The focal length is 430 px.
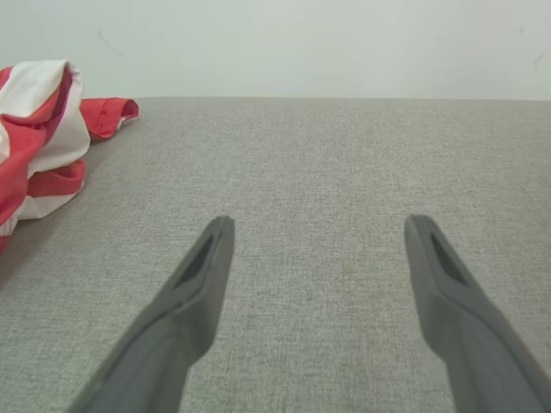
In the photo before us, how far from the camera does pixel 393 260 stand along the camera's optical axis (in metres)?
0.217

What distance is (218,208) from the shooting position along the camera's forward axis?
269mm

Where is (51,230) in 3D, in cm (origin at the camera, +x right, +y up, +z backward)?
(-13.6, -1.5, -27.1)

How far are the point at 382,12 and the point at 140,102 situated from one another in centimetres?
31.5

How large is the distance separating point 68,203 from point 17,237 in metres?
0.037

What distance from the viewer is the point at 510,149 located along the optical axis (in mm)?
300

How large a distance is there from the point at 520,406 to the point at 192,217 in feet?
0.738

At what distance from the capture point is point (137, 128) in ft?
1.274

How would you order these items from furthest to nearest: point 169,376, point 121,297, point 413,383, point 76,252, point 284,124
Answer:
point 284,124 → point 76,252 → point 121,297 → point 413,383 → point 169,376

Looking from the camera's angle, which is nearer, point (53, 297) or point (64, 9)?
point (53, 297)

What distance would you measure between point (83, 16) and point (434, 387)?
62.0 centimetres

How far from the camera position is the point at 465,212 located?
242 millimetres

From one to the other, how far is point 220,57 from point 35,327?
0.462m

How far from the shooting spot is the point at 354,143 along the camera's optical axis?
32.8cm

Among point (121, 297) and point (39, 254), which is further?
point (39, 254)

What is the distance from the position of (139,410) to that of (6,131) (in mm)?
235

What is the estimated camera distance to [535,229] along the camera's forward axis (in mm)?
226

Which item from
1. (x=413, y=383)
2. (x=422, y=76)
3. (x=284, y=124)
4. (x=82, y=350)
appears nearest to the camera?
(x=413, y=383)

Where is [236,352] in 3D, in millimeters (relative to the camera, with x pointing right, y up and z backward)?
(-17, -65, -188)

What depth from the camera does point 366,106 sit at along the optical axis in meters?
0.400

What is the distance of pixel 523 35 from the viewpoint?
0.516 m

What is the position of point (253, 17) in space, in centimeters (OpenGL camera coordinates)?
(-2.7, 24.4, -55.6)

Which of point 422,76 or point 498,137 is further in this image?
point 422,76
